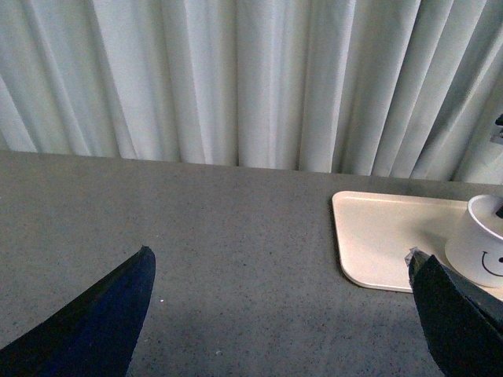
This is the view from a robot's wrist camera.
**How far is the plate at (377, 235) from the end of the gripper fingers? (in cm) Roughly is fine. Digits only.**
43

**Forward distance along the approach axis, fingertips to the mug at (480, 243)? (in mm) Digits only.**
206

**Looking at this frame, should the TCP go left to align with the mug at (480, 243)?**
No.

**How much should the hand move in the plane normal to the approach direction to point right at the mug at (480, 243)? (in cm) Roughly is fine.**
26 right, 16 down

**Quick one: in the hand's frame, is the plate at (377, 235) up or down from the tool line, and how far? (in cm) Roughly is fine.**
23 down

